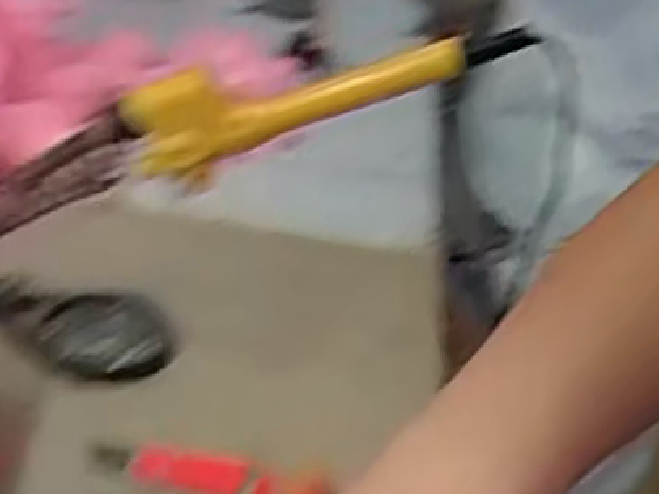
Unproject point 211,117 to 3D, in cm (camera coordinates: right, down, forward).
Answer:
(-5.2, -5.6, 48.8)

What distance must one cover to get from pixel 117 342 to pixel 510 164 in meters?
0.544

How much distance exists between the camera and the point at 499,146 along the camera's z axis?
3.205ft

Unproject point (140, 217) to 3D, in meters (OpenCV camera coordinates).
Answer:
(-0.112, -0.017, 0.655)

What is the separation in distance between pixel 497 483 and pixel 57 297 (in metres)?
0.305

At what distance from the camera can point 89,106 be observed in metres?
0.744

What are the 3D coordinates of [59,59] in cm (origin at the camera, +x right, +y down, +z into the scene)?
(-18.5, -12.9, 76.2)

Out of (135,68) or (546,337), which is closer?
(546,337)

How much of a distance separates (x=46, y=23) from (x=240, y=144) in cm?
31.7

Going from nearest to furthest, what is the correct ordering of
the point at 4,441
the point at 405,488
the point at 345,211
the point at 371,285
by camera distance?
1. the point at 405,488
2. the point at 4,441
3. the point at 371,285
4. the point at 345,211

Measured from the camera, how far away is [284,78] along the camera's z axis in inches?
33.98

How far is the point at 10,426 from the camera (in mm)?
484

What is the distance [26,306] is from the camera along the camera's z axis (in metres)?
0.549

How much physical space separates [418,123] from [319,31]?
231mm

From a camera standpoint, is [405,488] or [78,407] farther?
[78,407]

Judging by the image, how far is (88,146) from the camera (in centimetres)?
49.4

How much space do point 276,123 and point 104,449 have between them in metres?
0.163

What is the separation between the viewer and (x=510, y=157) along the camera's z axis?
99.8 centimetres

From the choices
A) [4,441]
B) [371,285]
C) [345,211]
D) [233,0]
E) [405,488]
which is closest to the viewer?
[405,488]

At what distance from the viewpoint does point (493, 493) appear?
0.328 meters

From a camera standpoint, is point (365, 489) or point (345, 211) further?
point (345, 211)

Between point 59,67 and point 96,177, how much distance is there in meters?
0.282

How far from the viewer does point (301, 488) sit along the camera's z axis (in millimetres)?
478
